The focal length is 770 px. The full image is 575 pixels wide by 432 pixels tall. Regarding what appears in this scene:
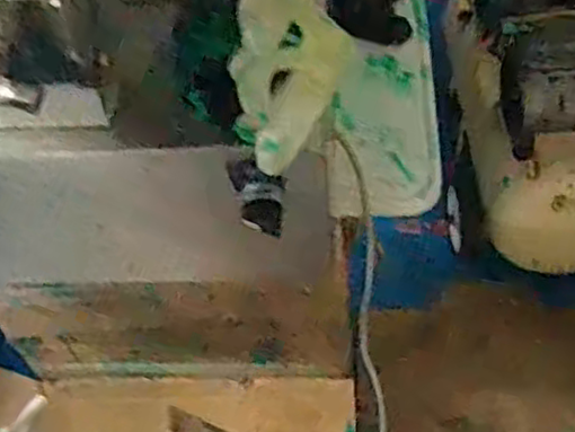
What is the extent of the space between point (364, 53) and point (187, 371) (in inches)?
22.37

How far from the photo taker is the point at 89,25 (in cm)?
46.9

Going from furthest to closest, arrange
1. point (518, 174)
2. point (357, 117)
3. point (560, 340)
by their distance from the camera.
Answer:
point (560, 340), point (518, 174), point (357, 117)

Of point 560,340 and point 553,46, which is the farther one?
point 560,340

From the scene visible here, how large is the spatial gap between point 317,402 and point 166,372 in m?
0.21

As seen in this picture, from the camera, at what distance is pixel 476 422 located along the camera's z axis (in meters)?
1.22

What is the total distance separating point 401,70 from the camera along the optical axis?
2.255ft

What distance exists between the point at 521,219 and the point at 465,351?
0.851 feet

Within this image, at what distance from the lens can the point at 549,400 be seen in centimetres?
127.1

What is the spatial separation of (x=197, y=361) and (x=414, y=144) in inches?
21.89

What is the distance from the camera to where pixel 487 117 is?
125.6cm

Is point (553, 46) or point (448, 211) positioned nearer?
point (553, 46)

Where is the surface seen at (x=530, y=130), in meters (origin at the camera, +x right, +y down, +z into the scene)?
(0.345, -0.122, 1.088)

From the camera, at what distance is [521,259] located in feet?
3.97

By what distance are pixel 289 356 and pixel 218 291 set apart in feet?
0.65

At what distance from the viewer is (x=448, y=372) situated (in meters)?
1.30

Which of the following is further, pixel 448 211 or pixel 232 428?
pixel 448 211

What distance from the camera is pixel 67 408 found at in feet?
3.60

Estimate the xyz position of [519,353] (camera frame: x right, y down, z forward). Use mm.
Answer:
(385, 228, 1288)

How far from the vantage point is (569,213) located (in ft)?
3.77

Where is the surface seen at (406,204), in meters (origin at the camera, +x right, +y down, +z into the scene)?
(0.093, -0.009, 0.605)

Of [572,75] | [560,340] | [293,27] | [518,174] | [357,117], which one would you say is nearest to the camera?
[293,27]

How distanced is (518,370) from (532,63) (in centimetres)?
52.4
